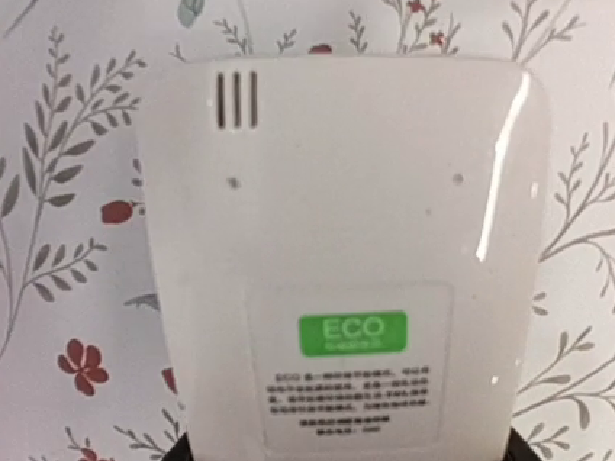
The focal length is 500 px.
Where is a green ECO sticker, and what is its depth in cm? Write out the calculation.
Pixel: (332, 334)
Edges: (301, 337), (407, 332)
Apparent size = √((407 - 301)² + (337 - 332)²) = 106 px
Physical size ≈ 1.5 cm
Depth = focal length · physical size / apparent size = 500 · 1.5 / 106 = 7.1 cm
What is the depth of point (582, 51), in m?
0.12
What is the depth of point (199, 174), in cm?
6.0
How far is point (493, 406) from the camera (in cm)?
7.2
